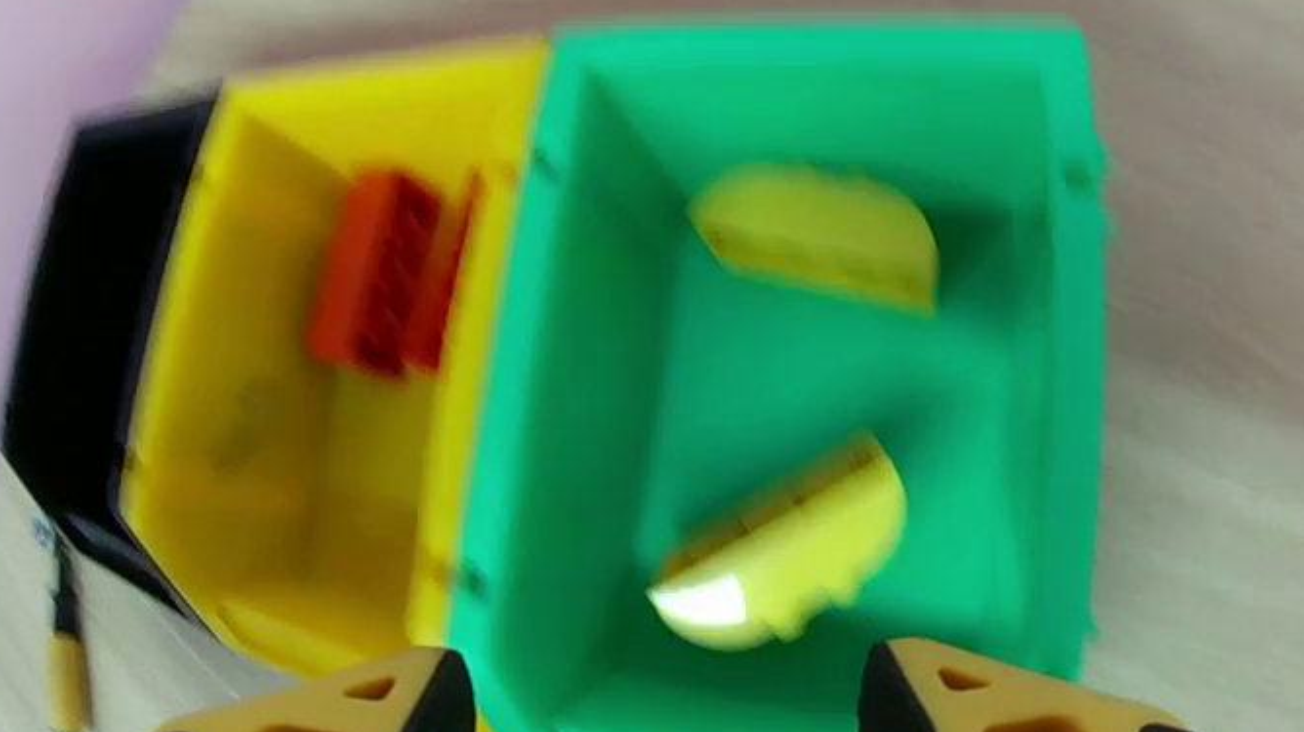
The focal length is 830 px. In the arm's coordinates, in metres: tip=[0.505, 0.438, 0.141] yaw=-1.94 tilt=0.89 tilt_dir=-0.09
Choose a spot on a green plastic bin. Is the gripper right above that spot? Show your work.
Green plastic bin: at (664, 387)
Going straight down, the gripper lands at: (817, 626)
Gap right in the picture ≈ -0.040 m
Gap up in the picture ≈ 0.068 m
Picture right, in the arm's axes = (cos(yaw), sin(yaw)) = (cos(-1.94), sin(-1.94)) = (-0.361, -0.933)
Picture up, in the arm's axes = (-sin(yaw), cos(yaw)) = (0.933, -0.361)
Move = gap right * picture right + gap up * picture up = -0.040 * (-0.361, -0.933) + 0.068 * (0.933, -0.361) = (0.078, 0.013) m
New position = tip + move = (0.505, 0.438) + (0.078, 0.013) = (0.583, 0.451) m
Length of the move = sqrt(0.078^2 + 0.013^2) = 0.079 m
Lined up (within 0.02 m)? 0.079 >= 0.02, so no
